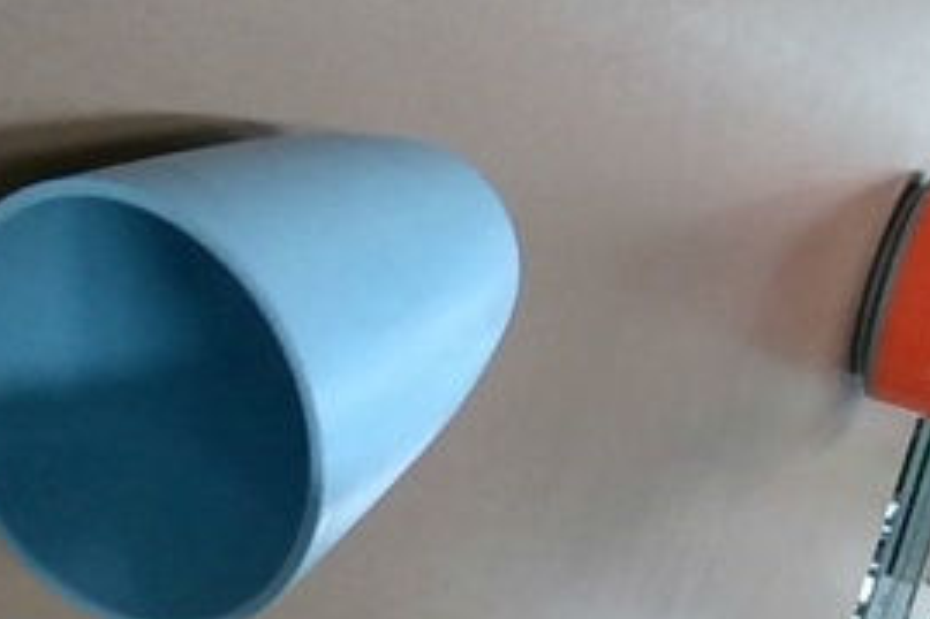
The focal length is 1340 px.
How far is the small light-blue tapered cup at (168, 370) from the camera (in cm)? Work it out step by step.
Actual span ~ 10.8 cm
Endpoints: (3, 536), (399, 139)
Span in pixels = sqrt((399 - 3)**2 + (536 - 139)**2) = 561 px
Distance = focal length * actual span / span in pixels = 1340 * 10.8 / 561 = 25.8 cm
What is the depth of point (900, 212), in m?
0.966
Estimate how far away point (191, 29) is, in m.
0.263
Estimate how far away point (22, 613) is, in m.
0.268
